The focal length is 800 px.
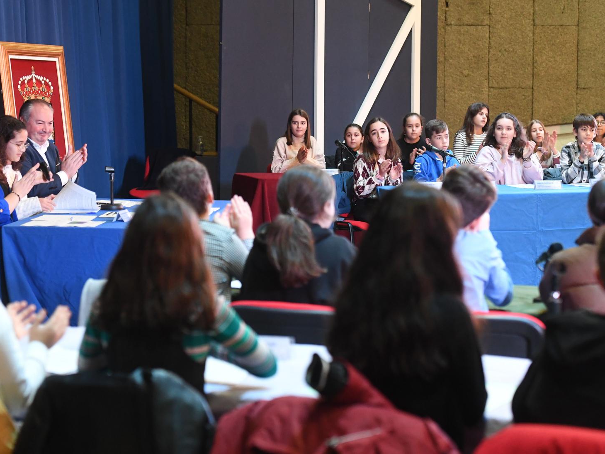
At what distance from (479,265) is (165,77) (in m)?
6.23

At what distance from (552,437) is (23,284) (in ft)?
9.97

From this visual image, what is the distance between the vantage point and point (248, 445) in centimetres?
134

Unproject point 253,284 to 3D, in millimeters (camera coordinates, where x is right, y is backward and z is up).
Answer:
(-138, -2293, -162)

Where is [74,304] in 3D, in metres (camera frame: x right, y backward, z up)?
(-1.09, -3.85, -0.37)

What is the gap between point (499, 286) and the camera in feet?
7.93

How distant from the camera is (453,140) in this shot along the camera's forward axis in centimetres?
945

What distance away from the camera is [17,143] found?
428 centimetres

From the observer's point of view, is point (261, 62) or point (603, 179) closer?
point (603, 179)

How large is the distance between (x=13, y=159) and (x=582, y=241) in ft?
10.0

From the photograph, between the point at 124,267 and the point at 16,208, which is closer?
the point at 124,267

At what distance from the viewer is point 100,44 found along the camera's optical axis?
23.1 feet

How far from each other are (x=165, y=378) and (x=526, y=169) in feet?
15.1

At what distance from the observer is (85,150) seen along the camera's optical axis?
4723 mm

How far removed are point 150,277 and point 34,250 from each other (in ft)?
7.70

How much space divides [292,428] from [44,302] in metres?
2.79

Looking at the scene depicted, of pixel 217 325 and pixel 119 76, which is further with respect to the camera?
pixel 119 76

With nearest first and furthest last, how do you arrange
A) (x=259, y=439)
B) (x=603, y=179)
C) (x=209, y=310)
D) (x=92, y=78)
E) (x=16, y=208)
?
(x=259, y=439), (x=209, y=310), (x=603, y=179), (x=16, y=208), (x=92, y=78)

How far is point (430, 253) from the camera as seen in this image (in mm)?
1512

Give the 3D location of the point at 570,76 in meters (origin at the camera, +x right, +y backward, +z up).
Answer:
(3.14, -9.46, 1.77)

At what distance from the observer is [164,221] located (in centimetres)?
156

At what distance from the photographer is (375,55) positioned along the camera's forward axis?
7.70m

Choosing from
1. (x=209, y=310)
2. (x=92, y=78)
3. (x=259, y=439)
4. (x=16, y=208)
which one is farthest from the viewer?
(x=92, y=78)
